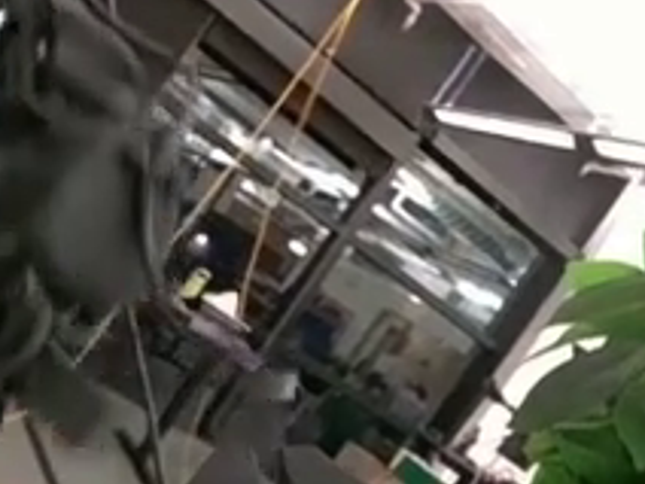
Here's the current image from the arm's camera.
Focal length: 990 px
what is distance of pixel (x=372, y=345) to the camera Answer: 17.0 feet
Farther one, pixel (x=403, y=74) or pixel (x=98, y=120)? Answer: pixel (x=403, y=74)
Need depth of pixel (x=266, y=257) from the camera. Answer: 16.1 feet
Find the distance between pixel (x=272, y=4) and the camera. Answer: 15.5 feet
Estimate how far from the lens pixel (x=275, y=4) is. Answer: 15.5 feet
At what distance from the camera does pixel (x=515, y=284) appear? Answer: 17.6 feet
